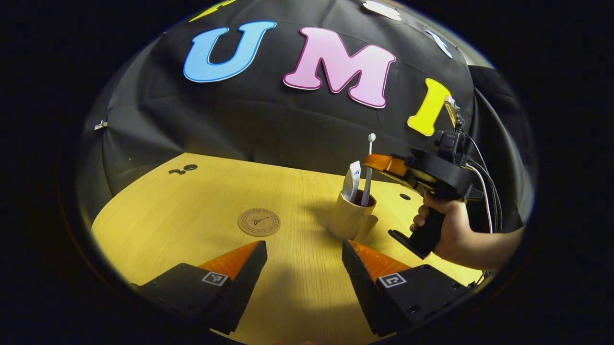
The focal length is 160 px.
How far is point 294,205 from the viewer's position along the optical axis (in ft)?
1.263

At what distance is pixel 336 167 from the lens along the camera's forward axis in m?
0.598

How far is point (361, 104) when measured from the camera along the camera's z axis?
0.441 metres

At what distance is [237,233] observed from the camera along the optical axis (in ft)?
0.823

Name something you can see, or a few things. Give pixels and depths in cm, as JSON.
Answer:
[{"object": "beige cup", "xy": [348, 219], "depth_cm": 25.6}, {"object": "wooden desktop", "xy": [201, 201], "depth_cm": 30.2}, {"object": "round brown coaster", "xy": [259, 222], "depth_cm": 29.4}, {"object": "white toothpaste tube", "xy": [351, 179], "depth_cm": 26.5}]

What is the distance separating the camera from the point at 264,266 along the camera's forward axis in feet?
0.644

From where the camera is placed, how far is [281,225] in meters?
0.306

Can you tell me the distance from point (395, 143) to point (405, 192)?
0.250 m

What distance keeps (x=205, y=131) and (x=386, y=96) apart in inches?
26.62

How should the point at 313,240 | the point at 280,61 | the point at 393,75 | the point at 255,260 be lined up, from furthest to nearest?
the point at 393,75 > the point at 280,61 > the point at 313,240 > the point at 255,260

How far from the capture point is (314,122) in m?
0.478

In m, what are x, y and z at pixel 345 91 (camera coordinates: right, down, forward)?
(0.124, -0.308, 0.414)

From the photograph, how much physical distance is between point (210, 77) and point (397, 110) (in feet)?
2.193

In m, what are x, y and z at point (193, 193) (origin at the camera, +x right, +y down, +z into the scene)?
(-0.292, 0.051, 0.316)

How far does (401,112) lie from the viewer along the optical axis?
46.2 cm

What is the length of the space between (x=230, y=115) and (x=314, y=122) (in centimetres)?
28.4

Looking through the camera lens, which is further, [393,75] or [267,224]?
[393,75]

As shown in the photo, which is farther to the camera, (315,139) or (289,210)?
(315,139)
